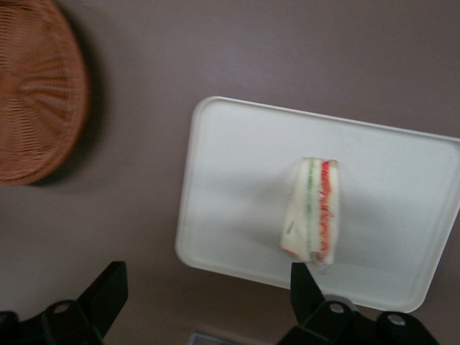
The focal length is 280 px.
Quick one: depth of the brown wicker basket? 41.2 cm.
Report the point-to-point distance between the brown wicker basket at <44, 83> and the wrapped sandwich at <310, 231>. 43.6 cm.
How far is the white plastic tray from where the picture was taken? 38.2 cm.
